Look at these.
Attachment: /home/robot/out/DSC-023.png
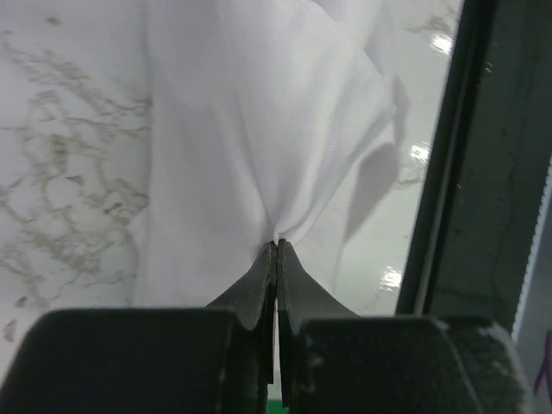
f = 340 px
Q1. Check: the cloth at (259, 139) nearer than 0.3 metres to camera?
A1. yes

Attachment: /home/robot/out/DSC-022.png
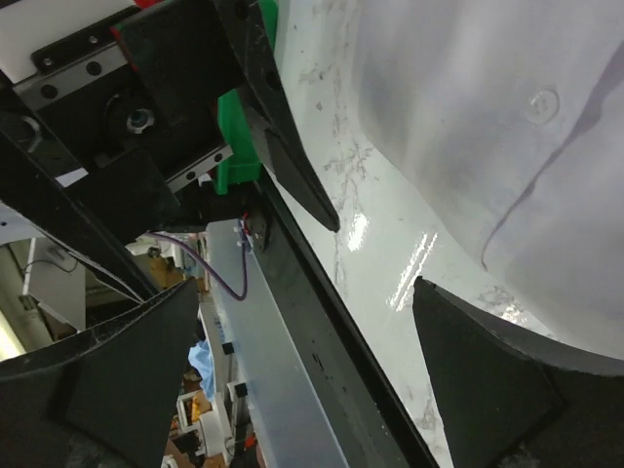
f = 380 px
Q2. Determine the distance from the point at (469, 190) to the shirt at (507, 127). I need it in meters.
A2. approx. 0.038 metres

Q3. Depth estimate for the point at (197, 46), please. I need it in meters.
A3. approx. 0.176 metres

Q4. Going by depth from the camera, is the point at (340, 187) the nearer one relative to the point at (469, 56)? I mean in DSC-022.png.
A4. no

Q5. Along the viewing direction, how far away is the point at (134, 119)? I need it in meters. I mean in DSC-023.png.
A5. approx. 0.241 metres

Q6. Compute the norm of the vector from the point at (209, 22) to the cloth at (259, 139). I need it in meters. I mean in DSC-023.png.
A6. approx. 0.147 metres

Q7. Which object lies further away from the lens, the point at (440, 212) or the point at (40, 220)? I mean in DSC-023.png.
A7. the point at (440, 212)

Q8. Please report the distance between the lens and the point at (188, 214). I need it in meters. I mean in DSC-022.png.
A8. approx. 0.513 metres

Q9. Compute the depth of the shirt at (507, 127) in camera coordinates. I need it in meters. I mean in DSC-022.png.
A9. approx. 0.176 metres

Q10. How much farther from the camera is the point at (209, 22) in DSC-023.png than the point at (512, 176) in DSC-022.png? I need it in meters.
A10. 0.061 metres

